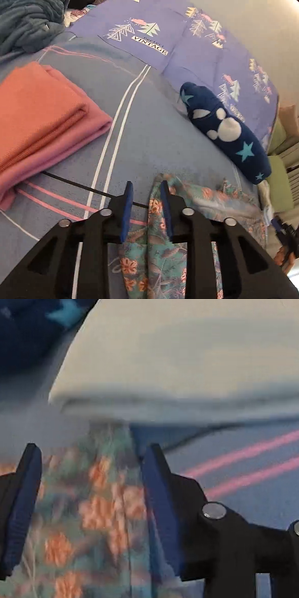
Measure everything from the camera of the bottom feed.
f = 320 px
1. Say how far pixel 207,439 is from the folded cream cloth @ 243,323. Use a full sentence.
The Euclidean distance from pixel 207,439 to the folded cream cloth @ 243,323 measures 68 mm.
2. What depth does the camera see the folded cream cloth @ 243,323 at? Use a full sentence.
From the viewpoint of this photo, the folded cream cloth @ 243,323 is 163 mm away.
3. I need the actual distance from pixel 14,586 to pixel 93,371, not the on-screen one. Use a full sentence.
A straight line from pixel 14,586 to pixel 93,371 would be 130 mm long.
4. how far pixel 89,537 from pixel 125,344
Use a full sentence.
The distance of pixel 89,537 from pixel 125,344 is about 105 mm.
